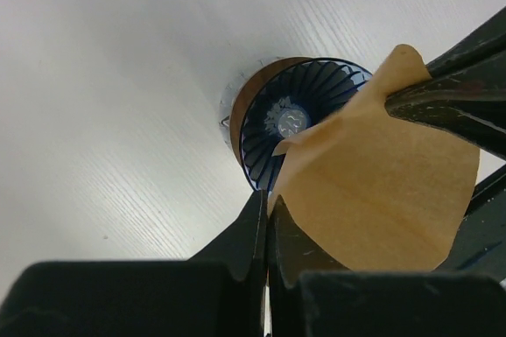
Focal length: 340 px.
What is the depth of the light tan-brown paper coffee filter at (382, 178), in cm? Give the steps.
Physical size ~ 8.8 cm
Endpoints: (331, 116), (447, 256)
Size in pixels = sqrt((447 - 331)**2 + (256 - 116)**2) = 182 px
Distance = focal length * physical size / size in pixels = 340 * 8.8 / 182 = 16.4 cm
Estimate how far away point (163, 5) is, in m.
0.305
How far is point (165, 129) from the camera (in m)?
0.334
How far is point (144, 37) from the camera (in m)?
0.309
